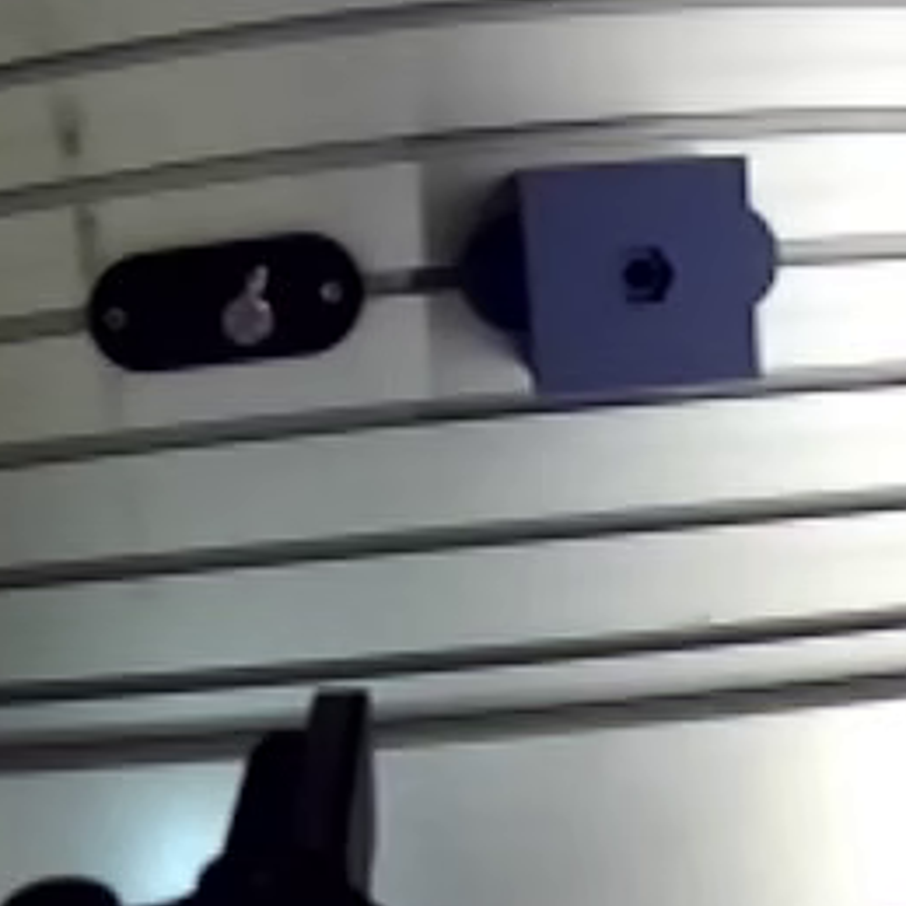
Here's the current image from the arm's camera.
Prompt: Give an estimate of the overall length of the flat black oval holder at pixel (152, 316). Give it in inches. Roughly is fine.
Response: 4 inches

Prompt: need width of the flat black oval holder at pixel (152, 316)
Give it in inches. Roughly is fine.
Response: 2 inches

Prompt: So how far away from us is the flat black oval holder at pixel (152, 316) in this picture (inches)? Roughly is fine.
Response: 19 inches

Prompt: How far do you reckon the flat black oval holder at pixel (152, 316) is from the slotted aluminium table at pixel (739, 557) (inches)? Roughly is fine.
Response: 10 inches

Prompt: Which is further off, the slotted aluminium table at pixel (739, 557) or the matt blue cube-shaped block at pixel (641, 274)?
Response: the slotted aluminium table

